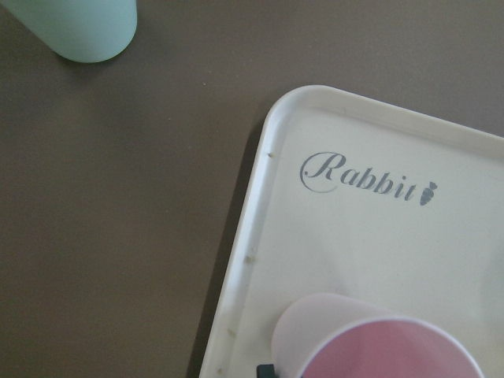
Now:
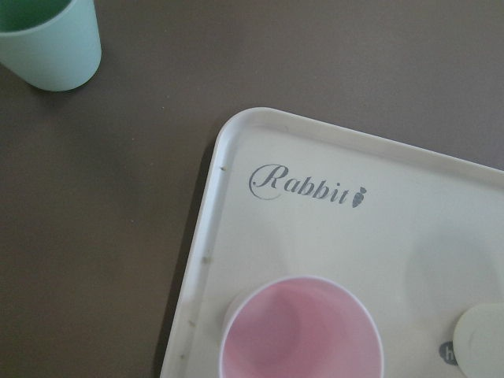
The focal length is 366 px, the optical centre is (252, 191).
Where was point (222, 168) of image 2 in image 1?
[270, 154]
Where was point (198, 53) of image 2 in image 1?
[245, 23]
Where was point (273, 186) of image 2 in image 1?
[328, 177]
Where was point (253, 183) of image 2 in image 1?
[304, 172]
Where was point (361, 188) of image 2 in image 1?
[431, 183]
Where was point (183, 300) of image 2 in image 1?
[223, 305]
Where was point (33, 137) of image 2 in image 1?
[59, 113]
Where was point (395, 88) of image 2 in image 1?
[472, 68]
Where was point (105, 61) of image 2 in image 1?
[142, 30]
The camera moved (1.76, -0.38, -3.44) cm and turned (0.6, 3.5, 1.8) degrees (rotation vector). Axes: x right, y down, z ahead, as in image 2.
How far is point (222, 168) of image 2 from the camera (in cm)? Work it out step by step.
Same point in image 1: (270, 154)
Lens distortion: small
With the camera's turn undone = (270, 154) rotated by (-0.6, -3.5, -1.8) degrees = (247, 158)
Parallax in x = 247 - 222 = 25 px
Pixels from centre = 247 - 252 = -5 px
Depth = (focal length × move right - pixels from centre × move ahead) / parallax = (366 × 1.76 - (-5) × (-3.44)) / 25 = (644.16 - 17.2) / 25 = 626.96 / 25 = 25.1 cm
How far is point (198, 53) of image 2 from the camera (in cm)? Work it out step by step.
Same point in image 1: (245, 23)
Lens distortion: small
With the camera's turn undone = (245, 23) rotated by (-0.6, -3.5, -1.8) degrees = (217, 28)
Parallax in y = 28 - 53 = -25 px
Pixels from centre = 28 - 191 = -163 px
Depth = (focal length × move down - pixels from centre × move ahead) / parallax = (366 × (-0.38) - (-163) × (-3.44)) / (-25) = (-139.08 - 560.72) / (-25) = -699.8 / (-25) = 28.0 cm
